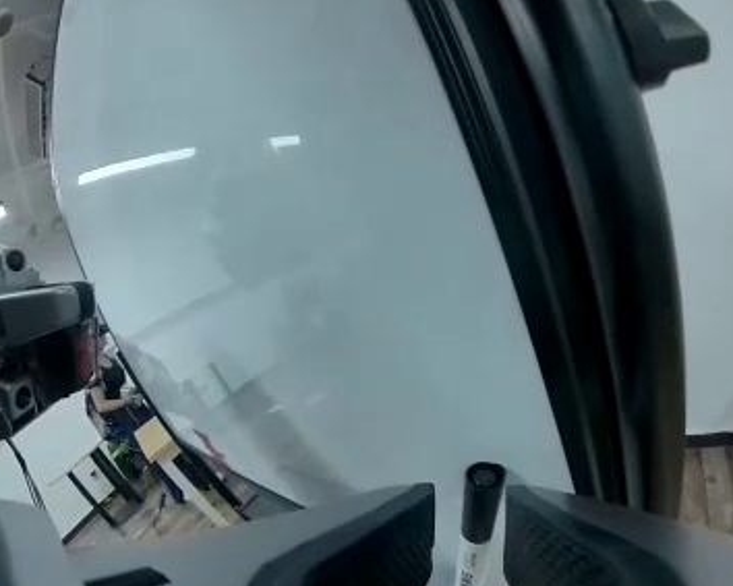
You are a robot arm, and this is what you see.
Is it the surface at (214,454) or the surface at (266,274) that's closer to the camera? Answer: The surface at (266,274)
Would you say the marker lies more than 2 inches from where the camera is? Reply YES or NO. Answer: YES
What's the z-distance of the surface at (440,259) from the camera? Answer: 3.8 inches
